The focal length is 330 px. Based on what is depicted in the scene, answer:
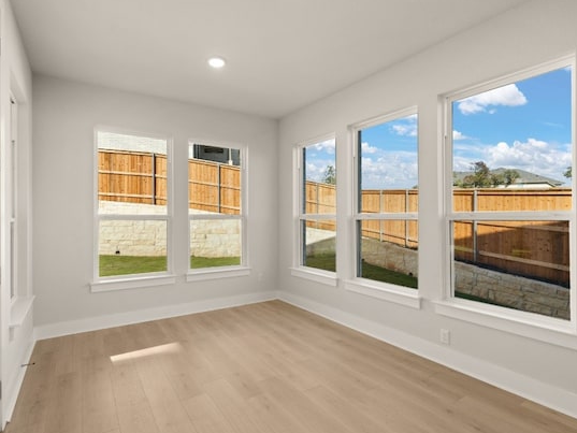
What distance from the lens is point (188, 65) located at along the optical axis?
10.5 feet

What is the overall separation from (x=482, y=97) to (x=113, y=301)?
4176 mm

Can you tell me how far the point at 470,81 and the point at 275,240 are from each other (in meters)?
3.19

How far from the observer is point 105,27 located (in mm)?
2564

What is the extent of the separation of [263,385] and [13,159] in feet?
9.37

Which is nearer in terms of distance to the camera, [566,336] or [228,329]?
[566,336]

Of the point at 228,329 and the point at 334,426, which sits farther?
the point at 228,329

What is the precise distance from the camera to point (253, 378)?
102 inches

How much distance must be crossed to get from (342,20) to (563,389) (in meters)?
2.96

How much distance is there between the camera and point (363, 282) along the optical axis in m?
3.80

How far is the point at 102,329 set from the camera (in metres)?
3.63

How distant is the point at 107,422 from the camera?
79.4 inches

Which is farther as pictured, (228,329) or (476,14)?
(228,329)

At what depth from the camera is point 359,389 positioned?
2.46m

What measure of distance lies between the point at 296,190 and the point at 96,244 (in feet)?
8.59

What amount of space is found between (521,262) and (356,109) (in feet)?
7.11

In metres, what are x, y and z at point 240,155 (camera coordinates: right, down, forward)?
(-0.71, -0.89, 4.81)

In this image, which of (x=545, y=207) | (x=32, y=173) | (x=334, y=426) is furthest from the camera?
(x=32, y=173)

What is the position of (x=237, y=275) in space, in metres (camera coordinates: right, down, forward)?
(-0.72, 0.83, 4.68)

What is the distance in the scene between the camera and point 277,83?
146 inches

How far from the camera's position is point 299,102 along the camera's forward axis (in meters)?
4.36

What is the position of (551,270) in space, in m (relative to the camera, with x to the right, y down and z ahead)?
(1.83, 0.37, 2.42)

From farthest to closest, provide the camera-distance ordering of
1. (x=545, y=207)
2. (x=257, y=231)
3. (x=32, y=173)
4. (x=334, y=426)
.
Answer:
(x=257, y=231), (x=32, y=173), (x=545, y=207), (x=334, y=426)
